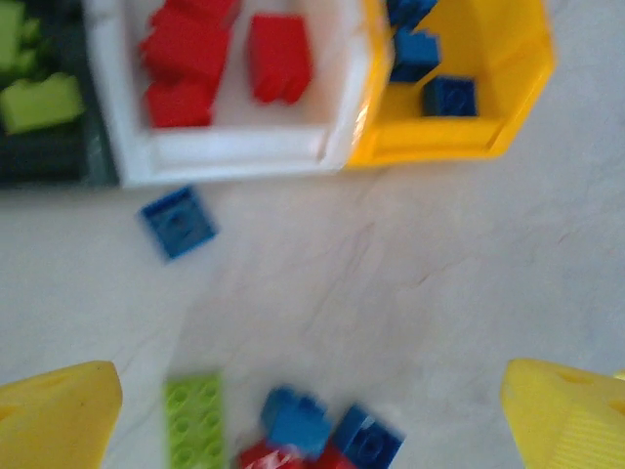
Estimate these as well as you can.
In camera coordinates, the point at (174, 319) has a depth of 0.22 metres.
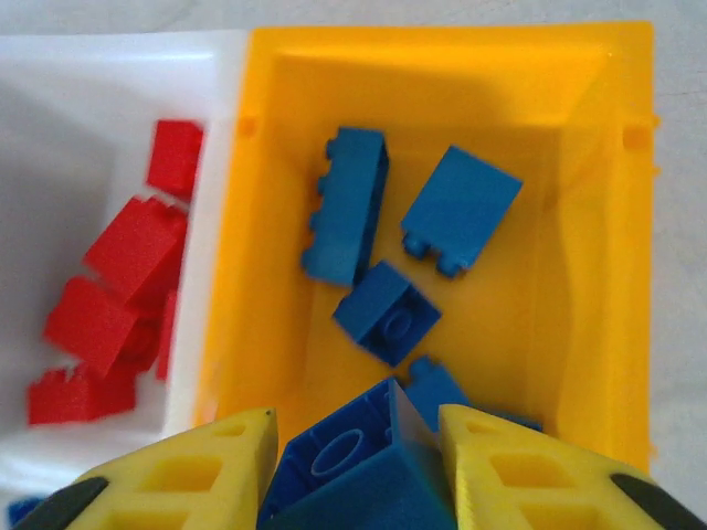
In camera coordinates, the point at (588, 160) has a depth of 0.13 metres.
